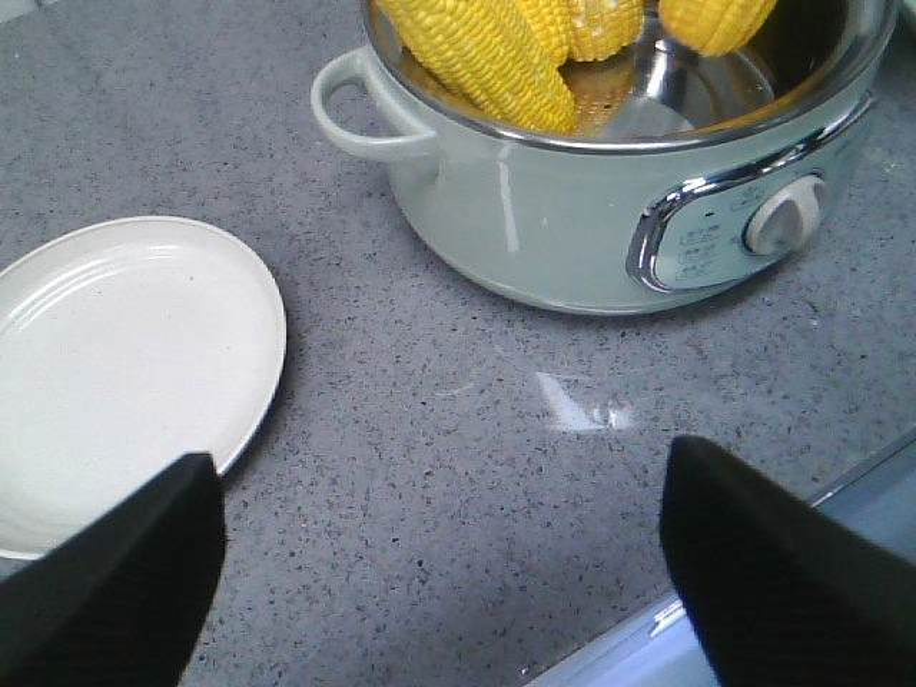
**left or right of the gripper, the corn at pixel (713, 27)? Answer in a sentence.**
The corn at pixel (713, 27) lies to the gripper's right.

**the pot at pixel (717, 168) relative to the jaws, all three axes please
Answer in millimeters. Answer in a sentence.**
I can touch the pot at pixel (717, 168) with my fingertips by moving 109 mm right, 23 mm up and 173 mm forward.

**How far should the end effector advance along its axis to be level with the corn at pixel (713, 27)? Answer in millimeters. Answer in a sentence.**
Along the gripper's pointing direction, the corn at pixel (713, 27) lies ahead of the fingertips by 256 mm.

